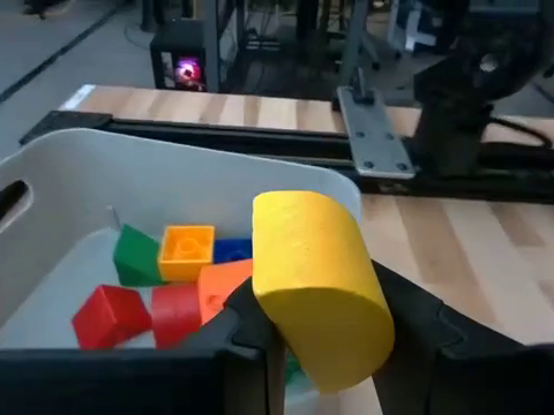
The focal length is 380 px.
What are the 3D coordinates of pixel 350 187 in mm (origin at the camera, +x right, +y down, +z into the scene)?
(41, -11, 208)

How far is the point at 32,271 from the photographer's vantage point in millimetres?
233

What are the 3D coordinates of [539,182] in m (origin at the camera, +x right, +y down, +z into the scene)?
(0.248, -0.023, 0.344)

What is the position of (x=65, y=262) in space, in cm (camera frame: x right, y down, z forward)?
(-14.3, 3.7, 25.5)

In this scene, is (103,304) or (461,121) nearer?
(103,304)

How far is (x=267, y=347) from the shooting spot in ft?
0.200

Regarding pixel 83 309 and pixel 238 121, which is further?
pixel 238 121

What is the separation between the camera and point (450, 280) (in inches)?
10.56

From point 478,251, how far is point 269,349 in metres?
0.282

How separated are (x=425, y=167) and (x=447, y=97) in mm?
65

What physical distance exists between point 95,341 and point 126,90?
367mm

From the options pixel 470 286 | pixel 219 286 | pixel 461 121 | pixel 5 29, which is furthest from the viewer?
pixel 5 29

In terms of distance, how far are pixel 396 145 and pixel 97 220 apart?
0.272m

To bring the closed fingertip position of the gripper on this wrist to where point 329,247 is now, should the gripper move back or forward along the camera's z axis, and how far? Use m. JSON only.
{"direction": "back", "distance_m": 0.031}

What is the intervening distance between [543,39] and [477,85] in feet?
0.159

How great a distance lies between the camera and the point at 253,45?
2.503m

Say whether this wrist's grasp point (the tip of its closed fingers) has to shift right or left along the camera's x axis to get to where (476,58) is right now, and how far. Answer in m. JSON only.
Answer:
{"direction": "right", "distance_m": 0.136}

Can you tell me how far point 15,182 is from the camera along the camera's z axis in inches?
8.75

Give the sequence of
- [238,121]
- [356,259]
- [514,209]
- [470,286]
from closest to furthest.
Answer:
[356,259]
[470,286]
[514,209]
[238,121]

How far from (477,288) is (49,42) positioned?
133.45 inches

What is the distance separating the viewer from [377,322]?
0.235 ft

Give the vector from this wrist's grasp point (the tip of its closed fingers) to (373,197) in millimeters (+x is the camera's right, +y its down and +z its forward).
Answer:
(75, -29, 229)

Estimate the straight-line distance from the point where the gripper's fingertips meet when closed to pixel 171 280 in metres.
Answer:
0.153

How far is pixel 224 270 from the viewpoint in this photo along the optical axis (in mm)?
215

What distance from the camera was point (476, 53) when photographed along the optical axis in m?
0.273

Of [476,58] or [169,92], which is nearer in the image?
[476,58]

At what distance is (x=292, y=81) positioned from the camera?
2180 mm
